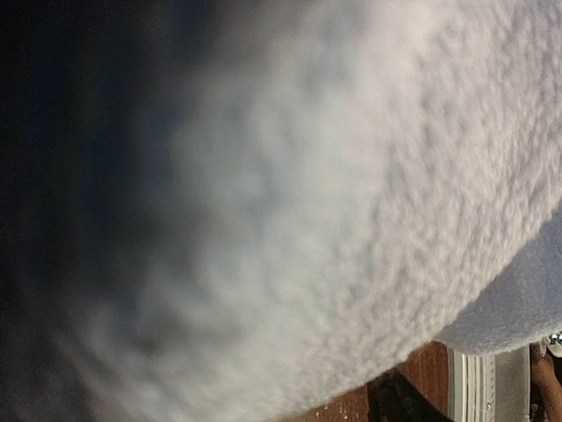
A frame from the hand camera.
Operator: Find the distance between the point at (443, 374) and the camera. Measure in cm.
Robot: approx. 20.3cm
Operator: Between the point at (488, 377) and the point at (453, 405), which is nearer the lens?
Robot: the point at (453, 405)
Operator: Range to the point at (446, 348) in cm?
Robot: approx. 21.5cm
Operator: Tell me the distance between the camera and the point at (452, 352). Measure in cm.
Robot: approx. 22.4cm
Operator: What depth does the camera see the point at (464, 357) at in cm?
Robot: approx. 23.7cm
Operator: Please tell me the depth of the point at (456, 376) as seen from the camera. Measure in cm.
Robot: approx. 22.0cm
